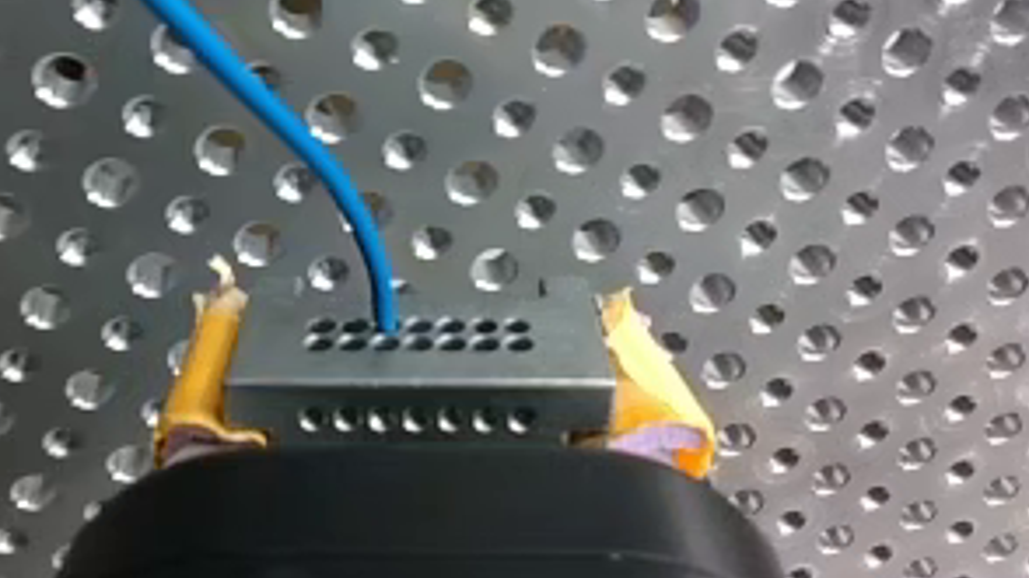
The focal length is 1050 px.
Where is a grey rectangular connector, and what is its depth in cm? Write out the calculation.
Position in the image: (491, 373)
Opposite edges: (236, 362), (607, 362)
Span in the image = 607 - 236 = 371 px
True span ≈ 4.0 cm
Depth = focal length · true span / span in the image = 1050 · 4.0 / 371 = 11.3 cm
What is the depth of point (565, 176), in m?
0.19
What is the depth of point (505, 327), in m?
0.12
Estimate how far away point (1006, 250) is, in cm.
21.3
